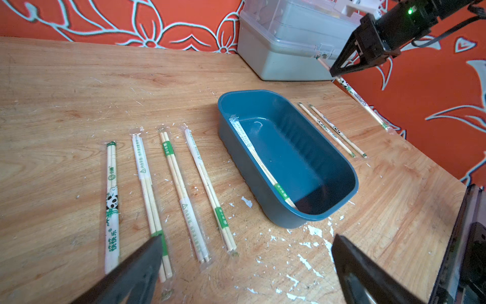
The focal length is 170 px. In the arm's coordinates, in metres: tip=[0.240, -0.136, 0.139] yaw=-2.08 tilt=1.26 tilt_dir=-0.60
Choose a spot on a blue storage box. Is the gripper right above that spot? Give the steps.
Blue storage box: at (307, 166)
Going straight down, the gripper lands at: (213, 284)
Offset right in the picture ≈ 0.158 m
Offset up in the picture ≈ 0.178 m
Picture right, in the arm's axes = (cos(yaw), sin(yaw)) = (cos(-2.08), sin(-2.08)) = (-0.487, -0.873)
Picture up, in the arm's axes = (-sin(yaw), cos(yaw)) = (0.873, -0.487)
Move = offset right × picture right + offset up × picture up = 0.158 × (-0.487, -0.873) + 0.178 × (0.873, -0.487) = (0.078, -0.225) m
Goal = tip + move = (0.240, -0.136) + (0.078, -0.225) = (0.318, -0.361) m
Distance to move = √(0.078² + (-0.225)²) = 0.238 m
Lined up (within 0.02 m)? 0.238 ≥ 0.02, so no
